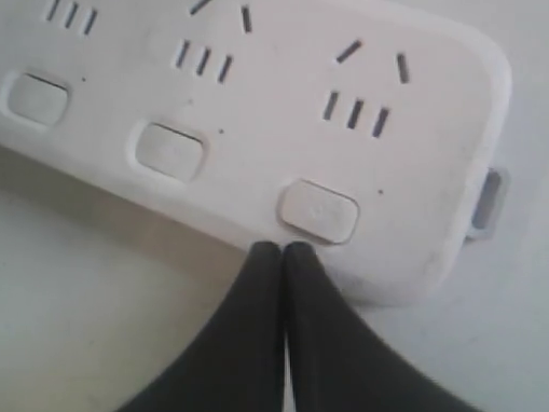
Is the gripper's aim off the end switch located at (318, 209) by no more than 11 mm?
No.
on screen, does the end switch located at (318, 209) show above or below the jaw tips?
Above.
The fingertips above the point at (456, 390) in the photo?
Yes.
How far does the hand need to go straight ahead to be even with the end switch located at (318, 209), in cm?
0.7
